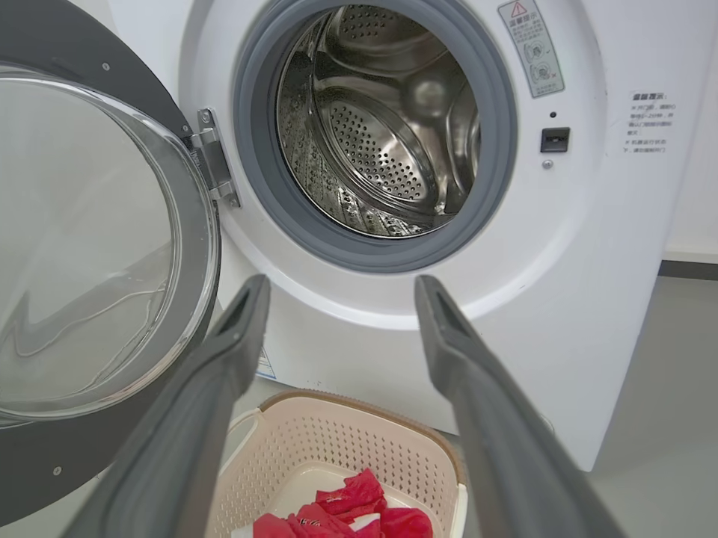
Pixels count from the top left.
Operator: Tell me whether point (425,455) is closer to the camera than point (548,175). Return a boolean.
Robot: False
Operator: What's the z-distance of point (374,336) from the camera?
Robot: ~21.5 inches
Operator: how about point (332,308), is it farther than 14 inches from the camera
Return a boolean.
Robot: True
Operator: Is it point (564,91) or point (299,282) that's closer to the camera?
Robot: Point (564,91)
Operator: What's the as-the-crow-flies distance from point (374,336) to point (320,393)?
Robot: ~4.6 inches
